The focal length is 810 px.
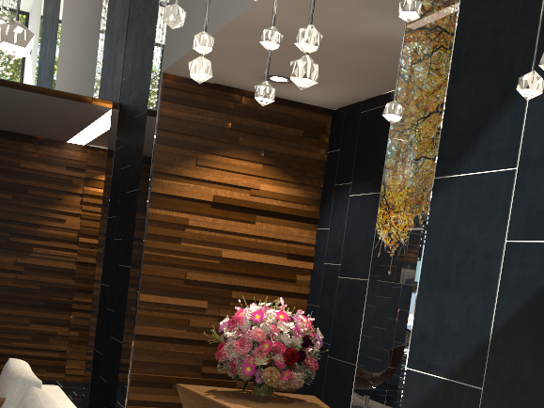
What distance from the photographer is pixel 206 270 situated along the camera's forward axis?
19.0ft

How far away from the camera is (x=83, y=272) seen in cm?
968

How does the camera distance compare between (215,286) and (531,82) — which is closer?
(531,82)

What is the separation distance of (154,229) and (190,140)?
666mm

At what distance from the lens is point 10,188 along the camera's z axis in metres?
9.42

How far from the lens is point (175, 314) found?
18.7 feet

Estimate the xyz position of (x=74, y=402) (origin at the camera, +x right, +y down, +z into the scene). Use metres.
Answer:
(-2.05, 2.04, 8.18)

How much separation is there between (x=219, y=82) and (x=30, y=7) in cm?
194

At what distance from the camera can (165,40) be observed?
5.74 m

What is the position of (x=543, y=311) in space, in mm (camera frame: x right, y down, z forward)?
(633, 249, 1883)

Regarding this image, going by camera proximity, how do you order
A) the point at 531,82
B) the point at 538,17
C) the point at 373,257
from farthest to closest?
the point at 373,257 → the point at 538,17 → the point at 531,82

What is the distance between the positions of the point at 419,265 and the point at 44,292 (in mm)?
7811

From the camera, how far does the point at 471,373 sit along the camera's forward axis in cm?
208

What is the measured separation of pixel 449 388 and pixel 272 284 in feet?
12.6

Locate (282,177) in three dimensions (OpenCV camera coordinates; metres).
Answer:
(0.07, -0.18, 6.03)

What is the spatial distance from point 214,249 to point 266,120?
99cm

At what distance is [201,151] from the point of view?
582cm

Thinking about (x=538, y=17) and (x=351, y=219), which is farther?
(x=351, y=219)

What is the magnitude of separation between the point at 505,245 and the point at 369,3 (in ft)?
6.93

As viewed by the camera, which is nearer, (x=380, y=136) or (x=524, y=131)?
(x=524, y=131)

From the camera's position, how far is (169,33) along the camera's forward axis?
223 inches

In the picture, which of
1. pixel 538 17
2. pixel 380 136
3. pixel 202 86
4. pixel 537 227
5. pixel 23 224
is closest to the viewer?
pixel 537 227

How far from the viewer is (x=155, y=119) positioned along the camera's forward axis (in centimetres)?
574
